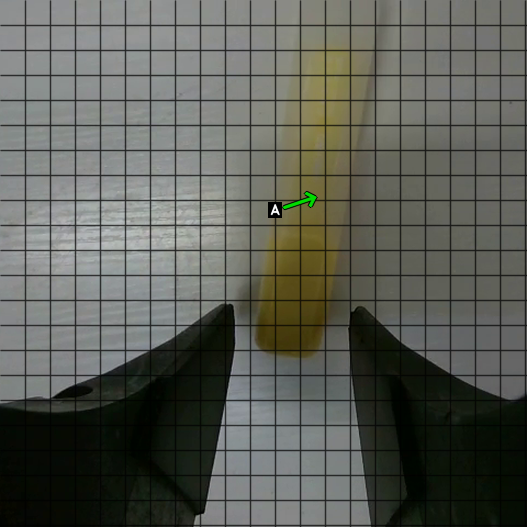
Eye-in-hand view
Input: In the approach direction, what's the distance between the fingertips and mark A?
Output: About 2.5 centimetres.
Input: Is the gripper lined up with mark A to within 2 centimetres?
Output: No.
